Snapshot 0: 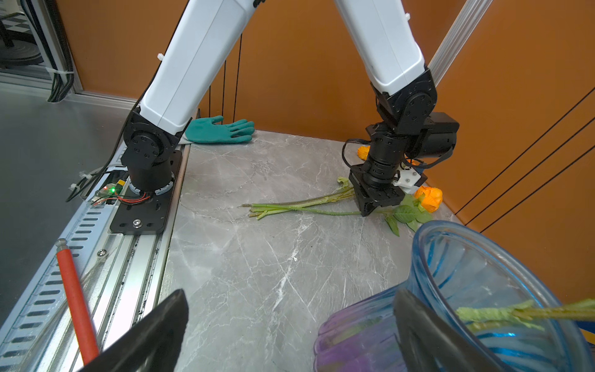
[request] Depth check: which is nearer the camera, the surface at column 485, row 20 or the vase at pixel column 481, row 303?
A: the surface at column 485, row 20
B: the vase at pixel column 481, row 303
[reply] B
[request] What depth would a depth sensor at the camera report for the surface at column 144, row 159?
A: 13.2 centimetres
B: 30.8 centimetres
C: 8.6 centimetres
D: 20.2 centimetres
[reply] B
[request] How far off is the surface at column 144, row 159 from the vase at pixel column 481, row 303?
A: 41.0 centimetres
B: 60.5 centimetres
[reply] A
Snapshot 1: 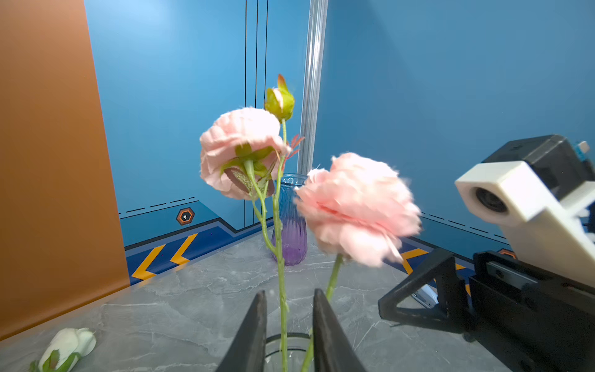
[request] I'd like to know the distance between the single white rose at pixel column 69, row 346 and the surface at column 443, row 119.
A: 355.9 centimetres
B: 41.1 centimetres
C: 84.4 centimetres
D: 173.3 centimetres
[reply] C
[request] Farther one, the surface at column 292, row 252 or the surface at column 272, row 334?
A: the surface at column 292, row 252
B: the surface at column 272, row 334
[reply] A
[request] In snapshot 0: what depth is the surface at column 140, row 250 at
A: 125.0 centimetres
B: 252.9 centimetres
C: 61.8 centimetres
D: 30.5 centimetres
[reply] D
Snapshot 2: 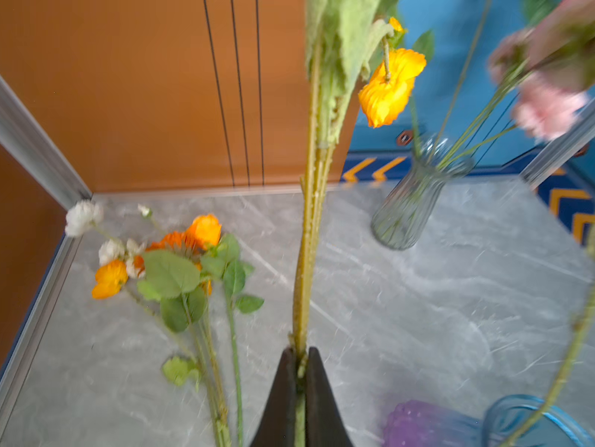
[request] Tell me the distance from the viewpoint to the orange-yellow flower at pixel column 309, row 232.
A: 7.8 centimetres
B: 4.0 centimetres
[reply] A
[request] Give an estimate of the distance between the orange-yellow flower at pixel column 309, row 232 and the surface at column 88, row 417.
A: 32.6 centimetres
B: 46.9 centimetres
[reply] B
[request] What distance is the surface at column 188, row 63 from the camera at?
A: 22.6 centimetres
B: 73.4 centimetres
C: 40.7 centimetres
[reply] C
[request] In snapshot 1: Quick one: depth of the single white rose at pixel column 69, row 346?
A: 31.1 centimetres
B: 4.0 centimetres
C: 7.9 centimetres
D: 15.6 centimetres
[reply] A
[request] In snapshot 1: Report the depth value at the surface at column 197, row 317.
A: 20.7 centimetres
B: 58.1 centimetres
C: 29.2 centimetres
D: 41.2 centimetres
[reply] D
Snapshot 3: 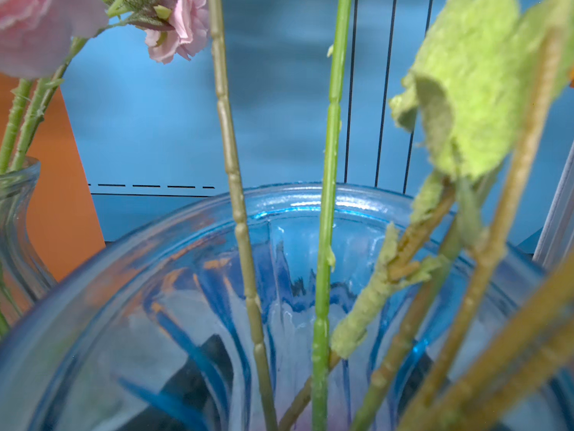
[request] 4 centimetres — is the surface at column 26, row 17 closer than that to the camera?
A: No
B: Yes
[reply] A
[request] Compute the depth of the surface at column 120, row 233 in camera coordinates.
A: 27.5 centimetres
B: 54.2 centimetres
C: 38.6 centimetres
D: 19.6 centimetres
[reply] C
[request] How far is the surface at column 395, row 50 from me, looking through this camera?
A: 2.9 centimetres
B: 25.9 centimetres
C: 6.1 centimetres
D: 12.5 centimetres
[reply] B
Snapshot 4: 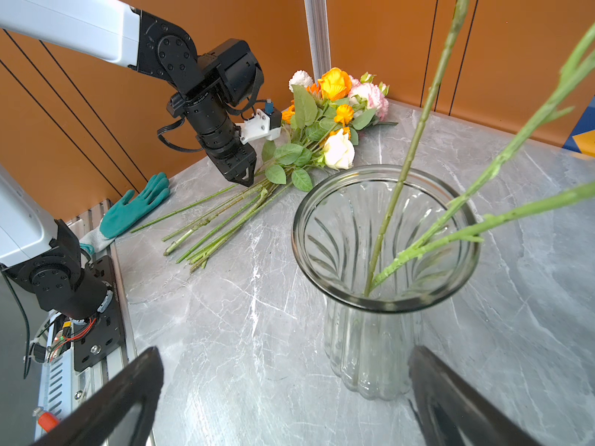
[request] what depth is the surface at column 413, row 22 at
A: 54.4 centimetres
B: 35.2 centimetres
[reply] A
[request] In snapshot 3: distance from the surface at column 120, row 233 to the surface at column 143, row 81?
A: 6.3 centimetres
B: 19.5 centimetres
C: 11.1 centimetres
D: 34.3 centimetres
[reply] B
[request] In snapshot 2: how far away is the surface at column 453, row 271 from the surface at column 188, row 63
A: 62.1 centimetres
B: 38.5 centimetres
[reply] A
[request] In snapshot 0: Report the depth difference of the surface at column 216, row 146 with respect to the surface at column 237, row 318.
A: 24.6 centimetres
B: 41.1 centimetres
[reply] A
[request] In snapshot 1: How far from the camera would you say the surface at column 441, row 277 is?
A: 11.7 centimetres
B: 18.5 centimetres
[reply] B
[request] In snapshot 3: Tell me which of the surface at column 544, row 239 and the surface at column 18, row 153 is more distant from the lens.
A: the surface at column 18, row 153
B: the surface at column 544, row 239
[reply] B
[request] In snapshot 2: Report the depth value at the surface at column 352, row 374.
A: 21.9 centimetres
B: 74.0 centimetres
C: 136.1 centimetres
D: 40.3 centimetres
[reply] D
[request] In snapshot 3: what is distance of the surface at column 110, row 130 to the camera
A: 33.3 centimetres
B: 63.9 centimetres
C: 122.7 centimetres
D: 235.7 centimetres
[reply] A
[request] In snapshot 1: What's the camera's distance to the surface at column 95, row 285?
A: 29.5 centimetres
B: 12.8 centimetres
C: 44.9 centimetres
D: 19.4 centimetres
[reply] C
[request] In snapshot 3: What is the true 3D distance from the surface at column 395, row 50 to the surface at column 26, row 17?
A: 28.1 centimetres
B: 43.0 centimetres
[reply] A
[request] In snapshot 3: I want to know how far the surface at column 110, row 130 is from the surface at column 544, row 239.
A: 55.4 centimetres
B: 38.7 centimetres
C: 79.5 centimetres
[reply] A
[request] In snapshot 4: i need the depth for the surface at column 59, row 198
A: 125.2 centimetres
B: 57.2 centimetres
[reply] B
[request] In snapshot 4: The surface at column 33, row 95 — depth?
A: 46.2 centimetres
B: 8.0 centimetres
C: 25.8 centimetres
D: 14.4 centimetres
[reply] A
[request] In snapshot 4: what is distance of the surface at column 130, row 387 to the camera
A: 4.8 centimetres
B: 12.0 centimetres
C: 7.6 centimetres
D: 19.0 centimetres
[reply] C
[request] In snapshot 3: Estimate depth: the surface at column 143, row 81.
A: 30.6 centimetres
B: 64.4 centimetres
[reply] A
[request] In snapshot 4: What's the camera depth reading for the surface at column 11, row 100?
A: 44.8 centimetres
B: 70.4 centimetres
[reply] A
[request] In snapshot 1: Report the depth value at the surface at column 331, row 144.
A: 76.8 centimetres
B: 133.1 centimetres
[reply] A
